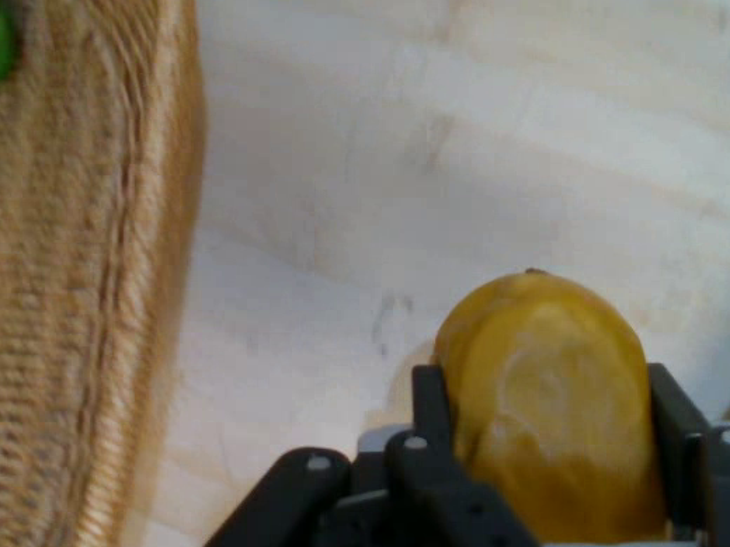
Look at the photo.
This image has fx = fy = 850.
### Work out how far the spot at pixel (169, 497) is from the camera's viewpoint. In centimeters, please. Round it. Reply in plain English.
The depth of the spot at pixel (169, 497) is 29 centimetres.

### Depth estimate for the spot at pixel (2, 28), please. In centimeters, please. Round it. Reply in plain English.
Looking through the camera, the spot at pixel (2, 28) is about 31 centimetres away.

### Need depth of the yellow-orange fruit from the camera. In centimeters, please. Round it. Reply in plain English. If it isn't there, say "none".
Judging by eye, the yellow-orange fruit is 16 centimetres from the camera.

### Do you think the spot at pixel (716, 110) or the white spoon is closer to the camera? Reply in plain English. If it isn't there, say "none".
none

